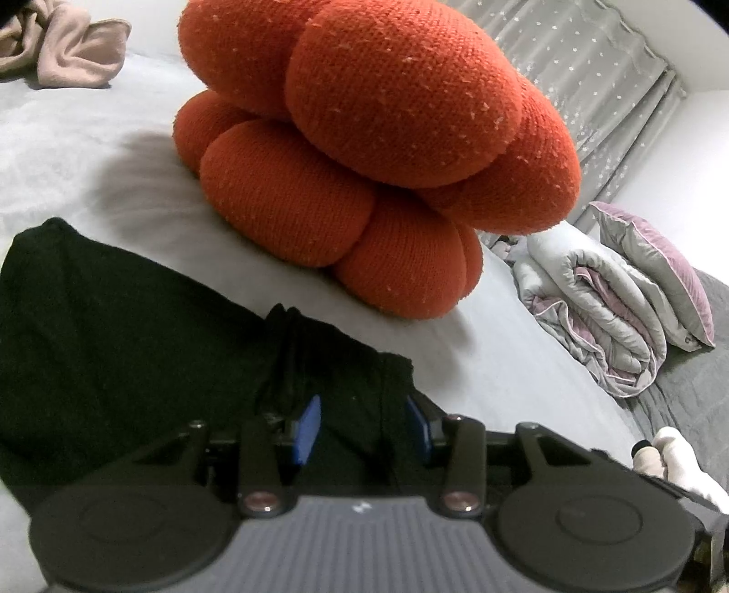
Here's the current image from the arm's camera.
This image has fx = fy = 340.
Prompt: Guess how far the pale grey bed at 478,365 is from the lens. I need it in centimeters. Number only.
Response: 31.0

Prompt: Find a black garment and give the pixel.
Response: 114,346

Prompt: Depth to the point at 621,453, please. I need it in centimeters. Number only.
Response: 42.6

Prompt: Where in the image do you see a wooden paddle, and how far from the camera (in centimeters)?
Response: Not in view.

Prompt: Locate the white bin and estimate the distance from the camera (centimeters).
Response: Not in the image.

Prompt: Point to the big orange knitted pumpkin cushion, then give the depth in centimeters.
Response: 364,150, 15.1 cm

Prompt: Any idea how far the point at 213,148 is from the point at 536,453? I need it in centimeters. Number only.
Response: 24.4

